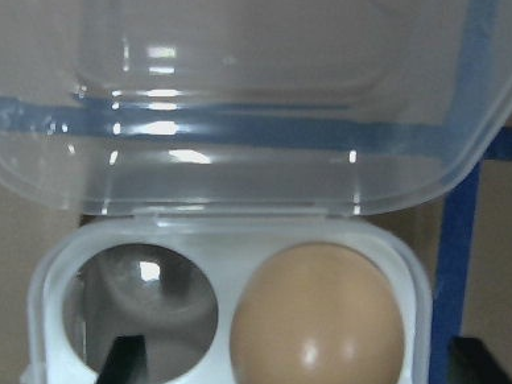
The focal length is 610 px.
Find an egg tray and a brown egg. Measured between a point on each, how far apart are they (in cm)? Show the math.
Egg tray: pixel (228, 246), depth ≈ 15.2 cm
Brown egg: pixel (317, 329), depth ≈ 13.2 cm
Gap across the image ≈ 2.5 cm
Depth gap = 15.2 − 13.2 = 2.0 cm
Total distance = √(gap across the image² + depth gap²) = √(2.5² + 2.0²) = 3.2 cm
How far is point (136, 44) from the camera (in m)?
0.17
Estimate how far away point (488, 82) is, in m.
0.18
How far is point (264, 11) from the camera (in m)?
0.17
